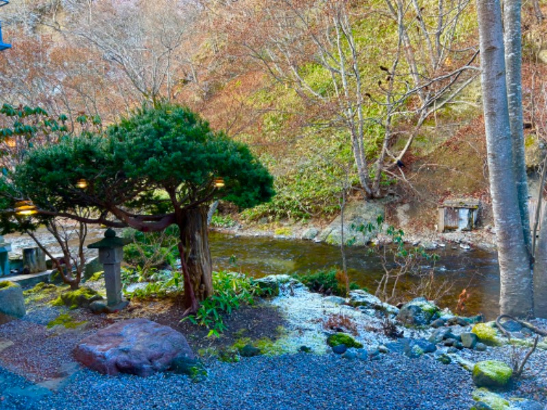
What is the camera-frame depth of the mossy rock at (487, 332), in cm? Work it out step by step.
Edges: (472, 326), (499, 343)
Real size across the line of sight ≈ 33.0 cm
Size in pixels = √((499 - 472)² + (343 - 326)²) = 32 px
Focal length ≈ 390 px
Distance from the camera = focal length · real size / size in pixels = 390 · 33.0 / 32 = 402.2 cm
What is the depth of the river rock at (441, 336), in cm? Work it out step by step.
Edges: (428, 340), (452, 330)
Real size across the line of sight ≈ 27.2 cm
Size in pixels = √((452 - 428)² + (340 - 330)²) = 26 px
Distance from the camera = focal length · real size / size in pixels = 390 · 27.2 / 26 = 408.0 cm
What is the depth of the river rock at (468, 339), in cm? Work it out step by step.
Edges: (460, 338), (477, 338)
Real size across the line of sight ≈ 17.0 cm
Size in pixels = 477 - 460 = 17 px
Distance from the camera = focal length · real size / size in pixels = 390 · 17.0 / 17 = 390.0 cm
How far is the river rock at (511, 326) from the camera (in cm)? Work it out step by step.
Edges: (500, 323), (522, 328)
Real size across the line of sight ≈ 24.4 cm
Size in pixels = √((522 - 500)² + (328 - 323)²) = 23 px
Distance from the camera = focal length · real size / size in pixels = 390 · 24.4 / 23 = 413.7 cm
